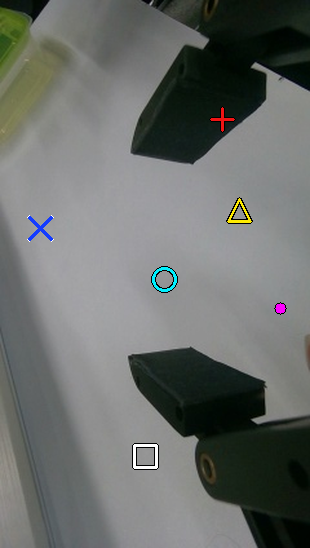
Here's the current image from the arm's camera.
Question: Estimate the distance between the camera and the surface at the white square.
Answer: The surface at the white square sits about 165 mm away.

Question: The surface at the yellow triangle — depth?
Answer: Depth: 181 mm.

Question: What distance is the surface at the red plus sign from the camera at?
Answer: Looks like 88 mm.

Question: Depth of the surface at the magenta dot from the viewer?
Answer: Roughly 153 mm from the viewpoint.

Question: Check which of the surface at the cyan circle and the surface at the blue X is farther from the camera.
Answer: The surface at the blue X is further.

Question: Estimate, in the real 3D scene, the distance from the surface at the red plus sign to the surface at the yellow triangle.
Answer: The distance is about 99 mm.

